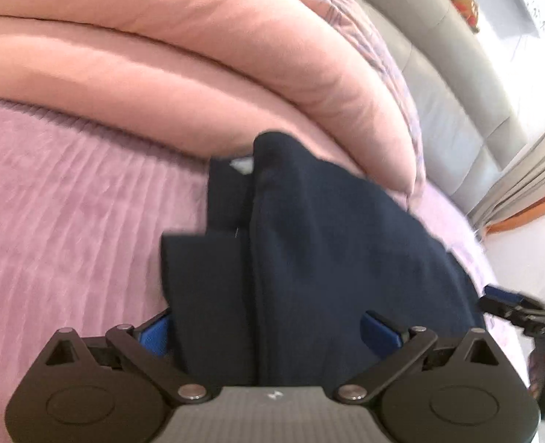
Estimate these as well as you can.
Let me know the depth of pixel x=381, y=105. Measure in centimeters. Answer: 26.5 cm
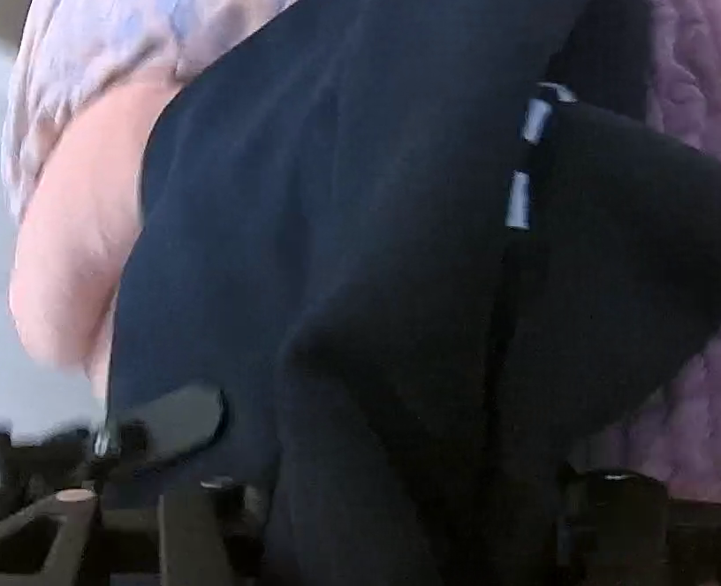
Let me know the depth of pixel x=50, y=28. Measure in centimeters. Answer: 50.0 cm
